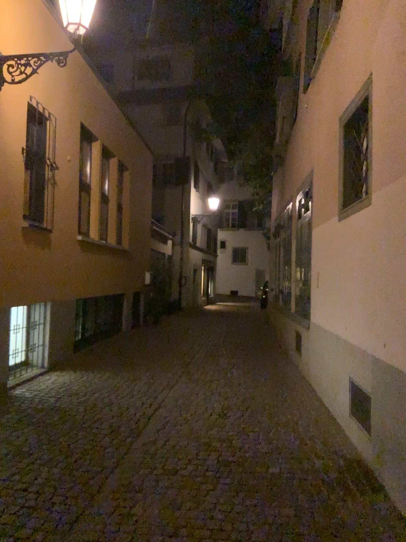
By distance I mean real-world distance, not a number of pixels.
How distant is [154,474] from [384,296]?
85.3 inches

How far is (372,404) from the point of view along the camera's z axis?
355 cm

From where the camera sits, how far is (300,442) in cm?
407

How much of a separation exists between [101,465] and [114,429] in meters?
0.78

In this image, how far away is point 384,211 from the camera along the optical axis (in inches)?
131

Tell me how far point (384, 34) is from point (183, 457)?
367cm

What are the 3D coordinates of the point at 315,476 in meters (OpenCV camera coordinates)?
(0.85, 1.58, 3.39)

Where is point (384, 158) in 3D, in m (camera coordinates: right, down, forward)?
(1.38, -0.80, 3.41)

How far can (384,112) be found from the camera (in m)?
3.43

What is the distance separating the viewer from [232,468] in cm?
355

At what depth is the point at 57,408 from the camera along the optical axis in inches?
189

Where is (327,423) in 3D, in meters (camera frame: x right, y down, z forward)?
(1.27, 1.60, 4.58)

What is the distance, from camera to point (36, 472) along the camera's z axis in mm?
3389

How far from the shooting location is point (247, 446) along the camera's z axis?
13.0ft

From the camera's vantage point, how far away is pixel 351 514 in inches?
113
